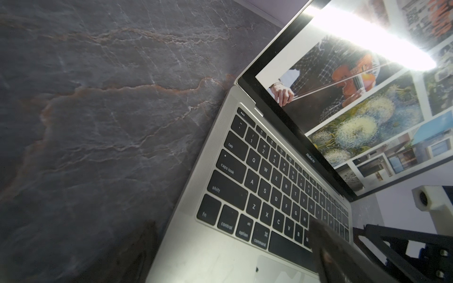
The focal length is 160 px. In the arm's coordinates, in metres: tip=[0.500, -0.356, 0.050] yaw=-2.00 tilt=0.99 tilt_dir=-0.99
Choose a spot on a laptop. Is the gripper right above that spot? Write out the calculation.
Laptop: at (265, 182)
Spot straight below the gripper: (207, 224)
Gap right in the picture ≈ 0.067 m
Gap up in the picture ≈ 0.029 m
Picture right, in the arm's axes = (cos(yaw), sin(yaw)) = (cos(-2.00), sin(-2.00)) = (-0.416, -0.909)
Picture up, in the arm's axes = (-sin(yaw), cos(yaw)) = (0.909, -0.416)
Move = gap right × picture right + gap up × picture up = 0.067 × (-0.416, -0.909) + 0.029 × (0.909, -0.416) = (-0.002, -0.073) m
Goal = tip + move = (0.500, -0.356) + (-0.002, -0.073) = (0.498, -0.429) m
Distance to move = √((-0.002)² + (-0.073)²) = 0.073 m
Lined up (within 0.02 m)? 0.073 ≥ 0.02, so no
